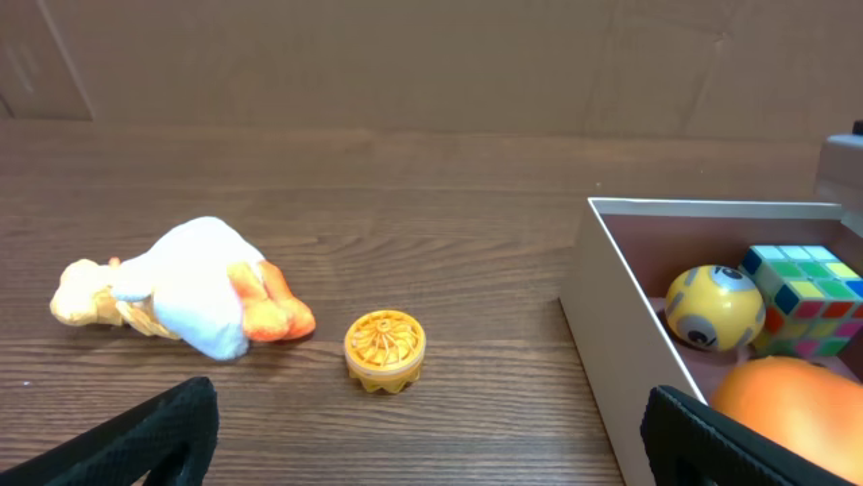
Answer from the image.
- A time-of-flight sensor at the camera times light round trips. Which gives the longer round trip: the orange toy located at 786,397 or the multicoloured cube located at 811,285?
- the multicoloured cube
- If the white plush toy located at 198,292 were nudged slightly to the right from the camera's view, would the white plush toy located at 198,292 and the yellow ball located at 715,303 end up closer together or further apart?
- closer together
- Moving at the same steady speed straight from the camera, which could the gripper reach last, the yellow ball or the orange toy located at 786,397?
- the yellow ball
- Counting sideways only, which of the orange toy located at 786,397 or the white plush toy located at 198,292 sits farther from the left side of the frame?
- the orange toy
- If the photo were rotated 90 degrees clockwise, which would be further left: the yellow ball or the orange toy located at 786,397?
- the orange toy
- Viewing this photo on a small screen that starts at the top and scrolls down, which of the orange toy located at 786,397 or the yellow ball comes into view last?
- the orange toy
